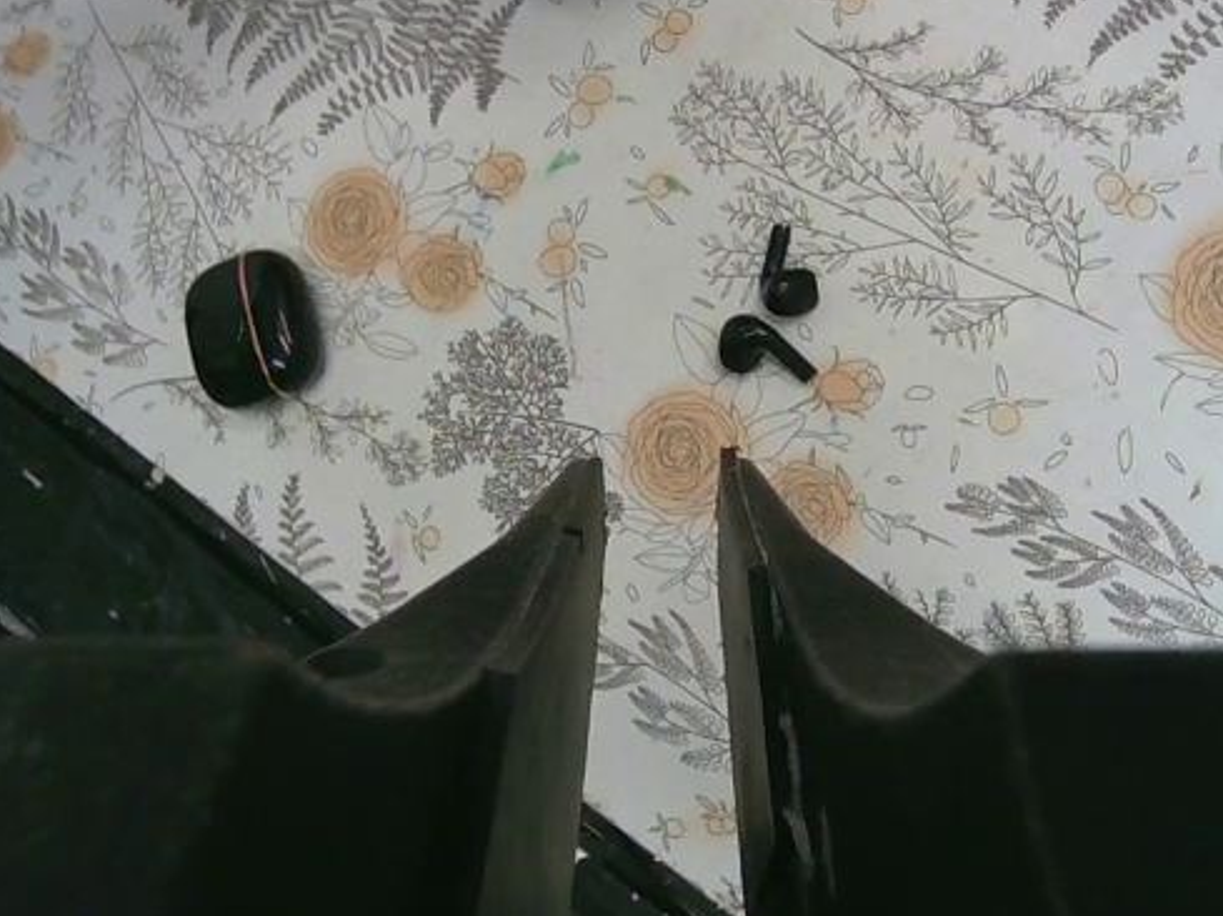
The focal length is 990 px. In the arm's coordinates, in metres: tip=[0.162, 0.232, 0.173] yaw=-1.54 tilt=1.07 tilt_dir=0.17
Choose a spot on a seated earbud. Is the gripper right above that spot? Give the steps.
Seated earbud: at (749, 339)
Going straight down, the gripper lands at: (790, 511)
Offset right in the image: about -0.010 m
Offset up in the image: about 0.051 m
Image right, in the arm's axes = (cos(yaw), sin(yaw)) = (cos(-1.54), sin(-1.54)) = (0.031, -1.000)
Image up, in the arm's axes = (-sin(yaw), cos(yaw)) = (1.000, 0.031)
Move = offset right * image right + offset up * image up = -0.010 * (0.031, -1.000) + 0.051 * (1.000, 0.031) = (0.051, 0.012) m
New position = tip + move = (0.162, 0.232) + (0.051, 0.012) = (0.213, 0.244) m
Distance to move = sqrt(0.051^2 + 0.012^2) = 0.052 m
Lined up (within 0.02 m)? 0.052 >= 0.02, so no
